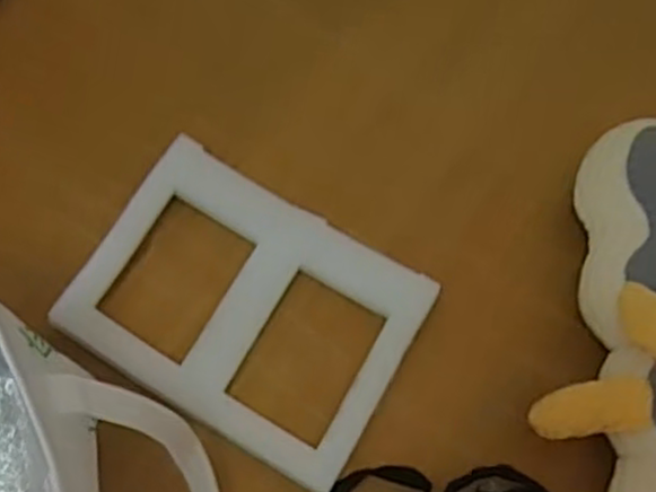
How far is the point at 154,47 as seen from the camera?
87.3cm

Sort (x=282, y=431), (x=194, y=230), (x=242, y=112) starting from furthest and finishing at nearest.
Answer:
(x=242, y=112) > (x=194, y=230) > (x=282, y=431)

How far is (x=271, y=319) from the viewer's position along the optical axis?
73.1cm

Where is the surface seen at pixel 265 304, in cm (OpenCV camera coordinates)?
(-5.4, 5.0, 73.3)

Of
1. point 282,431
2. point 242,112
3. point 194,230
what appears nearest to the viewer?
point 282,431

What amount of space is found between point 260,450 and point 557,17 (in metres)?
0.527

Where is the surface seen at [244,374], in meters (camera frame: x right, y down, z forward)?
(-0.070, 0.107, 0.707)

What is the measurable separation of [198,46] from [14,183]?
0.240 metres

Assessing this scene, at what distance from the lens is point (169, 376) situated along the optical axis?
2.236 feet

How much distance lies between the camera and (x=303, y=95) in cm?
86.9

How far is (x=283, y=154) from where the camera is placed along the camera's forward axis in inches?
32.77

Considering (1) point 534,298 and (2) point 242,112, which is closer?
(1) point 534,298

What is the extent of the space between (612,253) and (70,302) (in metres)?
0.445

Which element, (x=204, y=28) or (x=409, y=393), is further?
(x=204, y=28)

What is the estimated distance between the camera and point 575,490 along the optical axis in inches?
27.04

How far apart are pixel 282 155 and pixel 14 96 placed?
26.5 cm

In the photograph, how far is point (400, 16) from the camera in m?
0.899

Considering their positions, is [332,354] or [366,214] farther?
[366,214]

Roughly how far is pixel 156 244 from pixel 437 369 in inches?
10.49

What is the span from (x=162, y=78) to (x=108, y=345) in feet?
1.008

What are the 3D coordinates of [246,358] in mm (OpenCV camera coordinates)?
(-69, 95, 713)

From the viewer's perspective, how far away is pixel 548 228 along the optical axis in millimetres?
789

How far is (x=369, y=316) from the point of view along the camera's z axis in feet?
2.444
